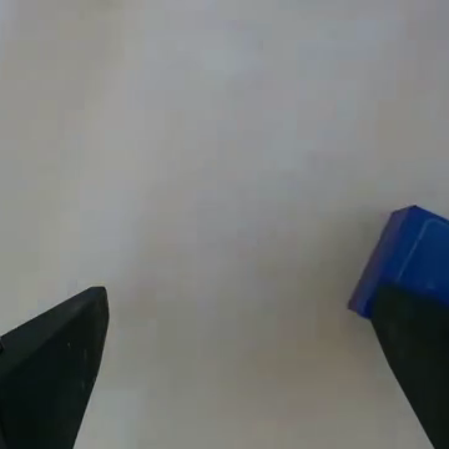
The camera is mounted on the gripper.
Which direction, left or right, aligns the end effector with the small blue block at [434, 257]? right
